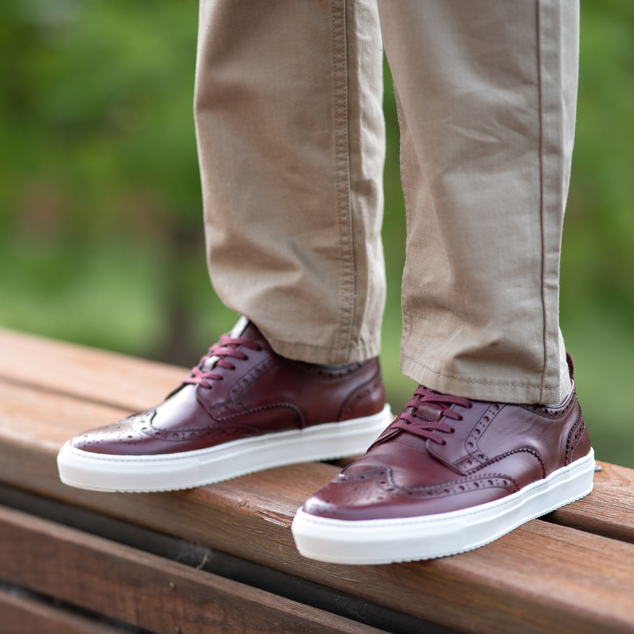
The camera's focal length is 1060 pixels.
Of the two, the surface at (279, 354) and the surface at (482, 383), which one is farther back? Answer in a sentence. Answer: Measured from the camera, the farther of the surface at (279, 354) and the surface at (482, 383) is the surface at (279, 354).
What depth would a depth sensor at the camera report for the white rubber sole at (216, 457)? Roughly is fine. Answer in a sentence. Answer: The distance between the camera and the white rubber sole at (216, 457) comes out to 839 mm.
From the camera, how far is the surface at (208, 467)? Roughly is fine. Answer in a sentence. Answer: The camera is separated from the surface at (208, 467) by 835 mm.
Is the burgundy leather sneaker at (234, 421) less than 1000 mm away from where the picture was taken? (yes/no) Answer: Yes
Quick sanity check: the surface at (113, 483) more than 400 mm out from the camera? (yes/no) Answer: Yes
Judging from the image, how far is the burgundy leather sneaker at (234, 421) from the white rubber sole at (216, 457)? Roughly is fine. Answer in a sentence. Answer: The real-world distance between the burgundy leather sneaker at (234, 421) and the white rubber sole at (216, 457) is approximately 33 mm.
